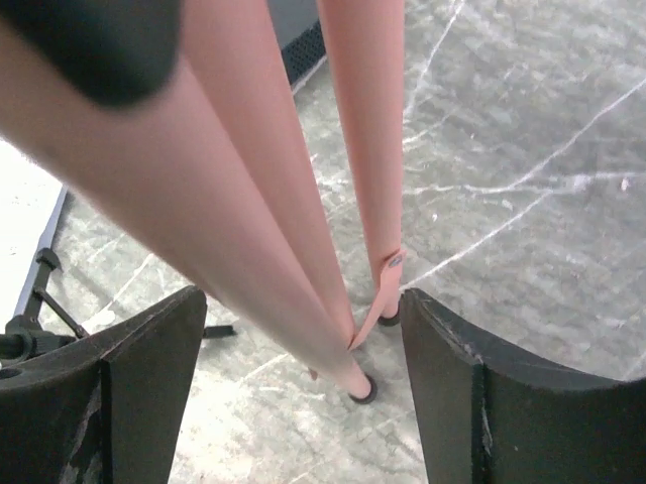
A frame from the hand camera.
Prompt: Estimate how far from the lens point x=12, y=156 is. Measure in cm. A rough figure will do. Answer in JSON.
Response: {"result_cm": 40}

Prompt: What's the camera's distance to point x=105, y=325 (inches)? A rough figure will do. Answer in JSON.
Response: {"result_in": 13}

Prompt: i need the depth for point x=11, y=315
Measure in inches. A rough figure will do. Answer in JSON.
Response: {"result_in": 14}

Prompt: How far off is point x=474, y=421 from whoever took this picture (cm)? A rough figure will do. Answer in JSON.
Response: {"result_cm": 8}

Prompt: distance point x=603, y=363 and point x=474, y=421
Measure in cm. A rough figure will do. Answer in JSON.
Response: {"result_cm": 27}

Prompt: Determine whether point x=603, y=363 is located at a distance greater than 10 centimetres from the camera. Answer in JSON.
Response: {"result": true}

